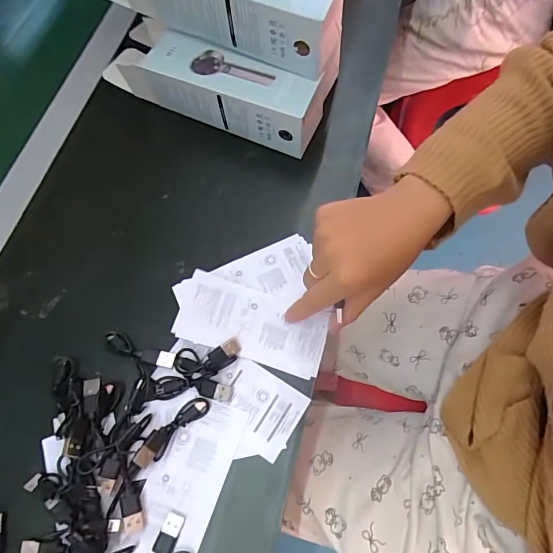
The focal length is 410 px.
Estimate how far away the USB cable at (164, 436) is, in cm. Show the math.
Edge pixels: (135, 465), (205, 398)
Actual size ~ 7.3 cm
Apparent size = sqrt((205 - 135)**2 + (465 - 398)**2) = 97 px
Depth = focal length * actual size / apparent size = 410 * 7.3 / 97 = 30.9 cm
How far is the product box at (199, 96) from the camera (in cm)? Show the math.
Edge pixels: (117, 58), (314, 130)
Actual size ~ 20.8 cm
Apparent size = sqrt((314 - 117)**2 + (130 - 58)**2) = 210 px
Depth = focal length * actual size / apparent size = 410 * 20.8 / 210 = 40.6 cm
